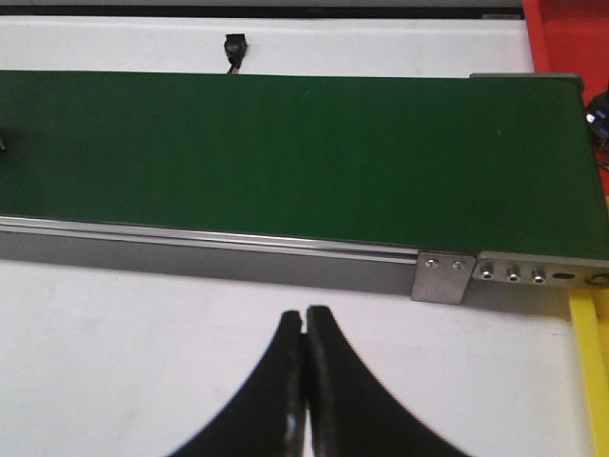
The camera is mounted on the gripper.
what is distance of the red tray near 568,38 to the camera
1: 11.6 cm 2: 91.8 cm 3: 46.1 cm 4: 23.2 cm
3
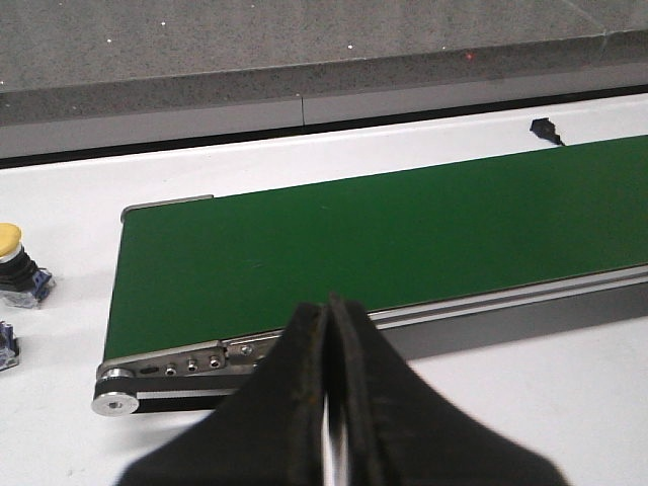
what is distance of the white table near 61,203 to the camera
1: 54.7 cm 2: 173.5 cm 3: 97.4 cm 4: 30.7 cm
1
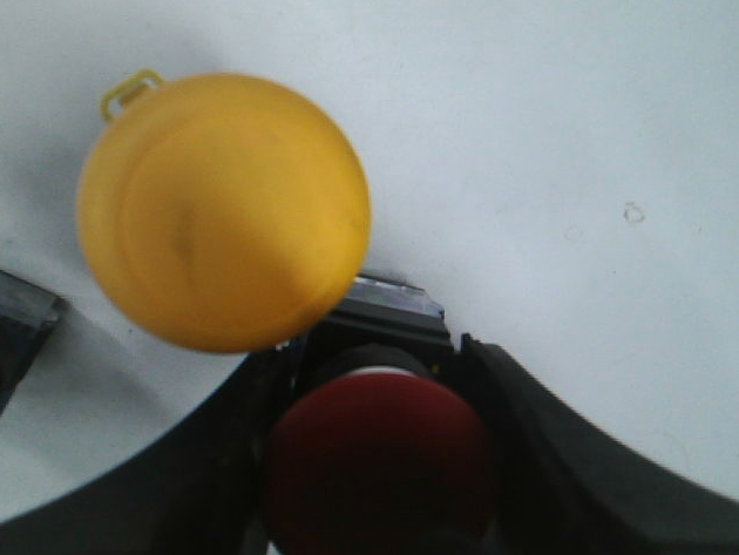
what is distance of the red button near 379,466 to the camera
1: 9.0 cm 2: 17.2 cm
1
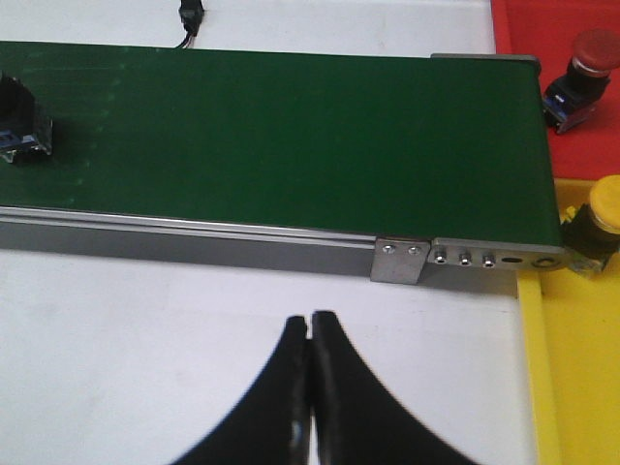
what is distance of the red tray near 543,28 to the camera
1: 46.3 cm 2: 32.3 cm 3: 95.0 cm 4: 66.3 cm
1
